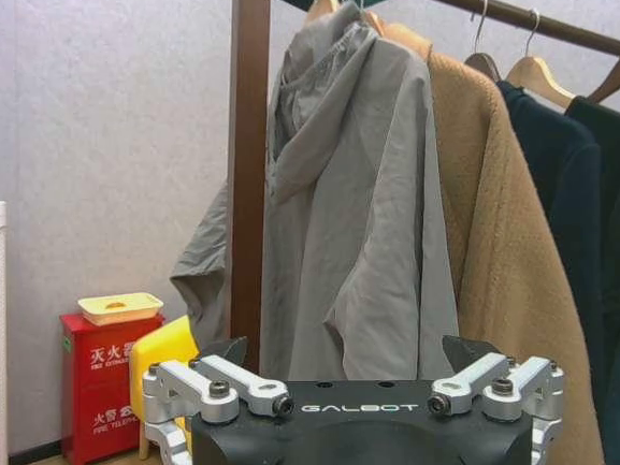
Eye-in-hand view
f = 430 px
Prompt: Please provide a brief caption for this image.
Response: Robot gripper facing a clothes rack

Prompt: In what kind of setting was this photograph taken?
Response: The photograph was taken indoors, in front of a pale, plain wall.

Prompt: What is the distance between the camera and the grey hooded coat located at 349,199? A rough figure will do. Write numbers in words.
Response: Thirty-eight centimetres

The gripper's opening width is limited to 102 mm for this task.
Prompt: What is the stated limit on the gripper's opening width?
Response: The gripper's opening width is limited to 102 mm.

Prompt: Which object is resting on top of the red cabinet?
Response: A shallow, pale yellow tray

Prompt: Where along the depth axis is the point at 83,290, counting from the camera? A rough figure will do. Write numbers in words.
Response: One hundred twenty-nine centimetres

